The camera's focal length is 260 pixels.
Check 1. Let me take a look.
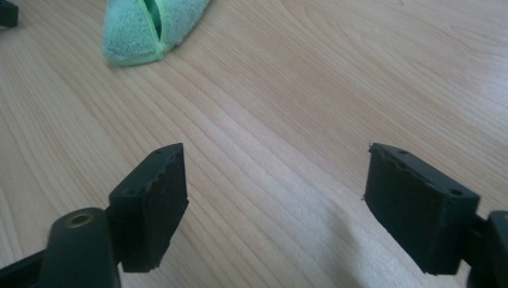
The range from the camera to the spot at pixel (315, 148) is 15.1 cm.
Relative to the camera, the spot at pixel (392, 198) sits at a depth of 8.3 cm.
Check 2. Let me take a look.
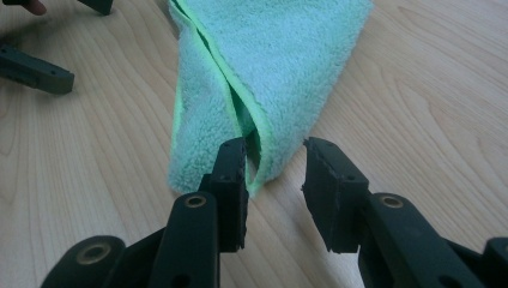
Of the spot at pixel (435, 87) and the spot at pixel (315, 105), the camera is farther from the spot at pixel (435, 87).
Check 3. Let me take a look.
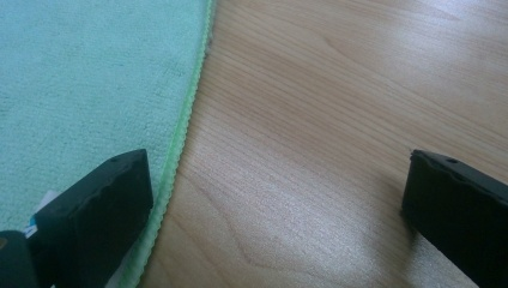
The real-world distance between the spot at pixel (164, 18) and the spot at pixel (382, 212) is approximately 13.9 cm.
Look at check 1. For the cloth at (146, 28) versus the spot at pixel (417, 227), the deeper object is the cloth at (146, 28).
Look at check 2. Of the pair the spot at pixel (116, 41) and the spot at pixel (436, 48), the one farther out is the spot at pixel (116, 41).
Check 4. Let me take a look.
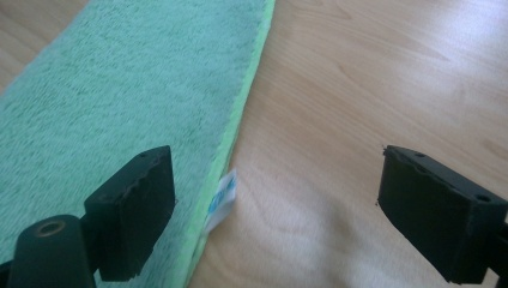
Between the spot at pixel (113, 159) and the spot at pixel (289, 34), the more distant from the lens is the spot at pixel (289, 34).
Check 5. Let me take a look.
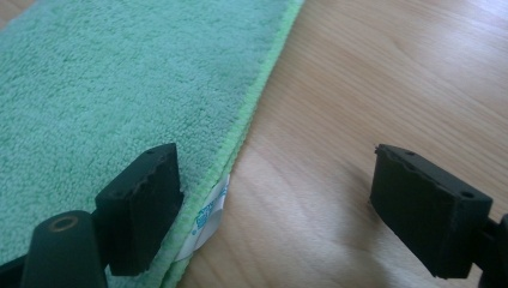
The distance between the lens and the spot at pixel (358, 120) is 12.0 cm.
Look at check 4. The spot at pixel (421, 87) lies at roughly 16.3 cm from the camera.
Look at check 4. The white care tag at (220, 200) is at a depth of 12.2 cm.
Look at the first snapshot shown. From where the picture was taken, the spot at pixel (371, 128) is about 15.3 cm away.
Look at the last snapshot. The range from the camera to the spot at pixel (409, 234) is 7.3 cm.
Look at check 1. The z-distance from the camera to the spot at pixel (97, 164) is 16.0 cm.
